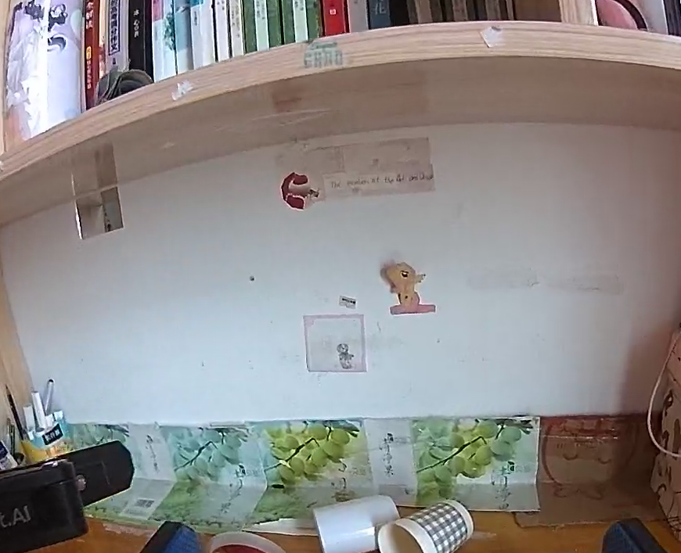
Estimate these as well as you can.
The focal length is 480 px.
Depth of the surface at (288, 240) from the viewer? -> 545 millimeters
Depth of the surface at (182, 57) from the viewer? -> 360 millimeters
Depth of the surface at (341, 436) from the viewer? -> 580 millimeters
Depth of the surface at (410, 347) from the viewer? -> 538 millimeters
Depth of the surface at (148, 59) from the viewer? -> 364 millimeters
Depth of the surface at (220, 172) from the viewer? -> 546 millimeters
